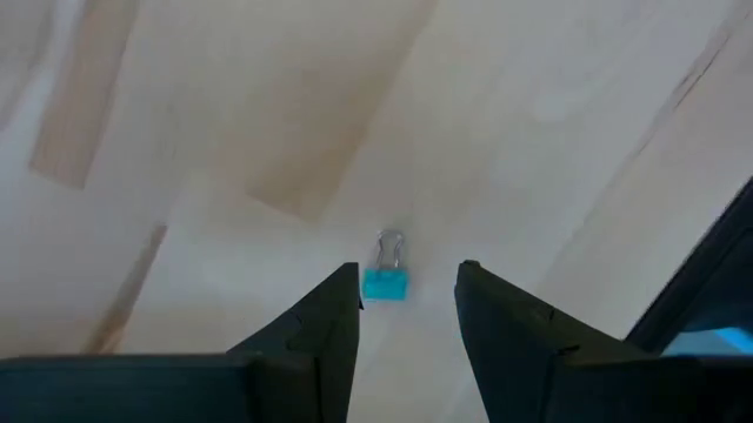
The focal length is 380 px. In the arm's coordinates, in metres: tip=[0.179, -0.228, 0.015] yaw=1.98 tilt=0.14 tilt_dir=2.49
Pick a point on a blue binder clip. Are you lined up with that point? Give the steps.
Blue binder clip: at (385, 282)
Spot straight below the gripper: (397, 244)
Offset right in the image ≈ -0.005 m
Offset up in the image ≈ -0.013 m
Image right, in the arm's axes = (cos(yaw), sin(yaw)) = (cos(1.98), sin(1.98)) = (-0.398, 0.917)
Image up, in the arm's axes = (-sin(yaw), cos(yaw)) = (-0.917, -0.398)
Move = offset right · image right + offset up · image up = -0.005 · (-0.398, 0.917) + (-0.013) · (-0.917, -0.398) = (0.014, 0.001) m
New position = tip + move = (0.179, -0.228) + (0.014, 0.001) = (0.193, -0.227) m
Length of the move = √(0.014² + 0.001²) = 0.014 m
Lined up (within 0.02 m)? 0.014 < 0.02, so yes
